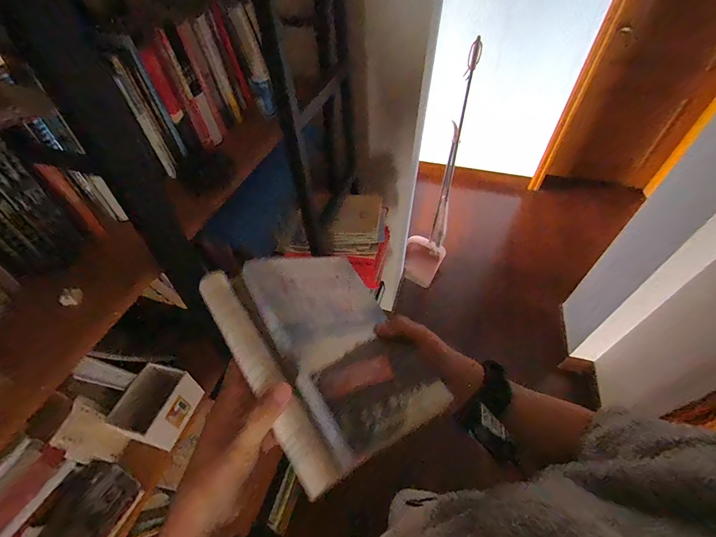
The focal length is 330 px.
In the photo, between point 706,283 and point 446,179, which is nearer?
point 706,283

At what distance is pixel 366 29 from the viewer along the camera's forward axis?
33.99 inches

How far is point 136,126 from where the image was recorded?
0.55 metres

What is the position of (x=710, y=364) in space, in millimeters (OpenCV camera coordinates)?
(1333, 363, 1255)

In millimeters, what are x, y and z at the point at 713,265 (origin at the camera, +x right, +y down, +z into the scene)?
(1073, -10, 1002)

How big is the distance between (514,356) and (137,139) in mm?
1902

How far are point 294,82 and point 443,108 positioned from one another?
3.741 ft

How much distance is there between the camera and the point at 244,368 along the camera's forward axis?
28.3 cm

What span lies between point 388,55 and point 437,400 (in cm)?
90.5

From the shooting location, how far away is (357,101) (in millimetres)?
988

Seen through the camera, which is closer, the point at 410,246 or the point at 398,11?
the point at 398,11

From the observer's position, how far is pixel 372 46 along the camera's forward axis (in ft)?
2.91

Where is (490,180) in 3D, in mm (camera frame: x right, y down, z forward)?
(975, -646, 2448)

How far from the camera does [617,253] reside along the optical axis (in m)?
1.62

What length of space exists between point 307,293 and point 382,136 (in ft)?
2.86

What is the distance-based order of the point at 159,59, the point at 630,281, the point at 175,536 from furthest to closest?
the point at 630,281 → the point at 159,59 → the point at 175,536

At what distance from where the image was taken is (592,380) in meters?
1.60

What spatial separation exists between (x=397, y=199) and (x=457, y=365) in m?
0.94

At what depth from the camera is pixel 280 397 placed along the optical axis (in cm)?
24.8

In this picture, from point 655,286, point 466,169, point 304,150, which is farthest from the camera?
point 466,169

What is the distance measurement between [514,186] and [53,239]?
255.1cm

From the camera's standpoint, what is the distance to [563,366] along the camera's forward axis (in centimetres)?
163.4

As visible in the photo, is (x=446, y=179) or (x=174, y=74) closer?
(x=174, y=74)
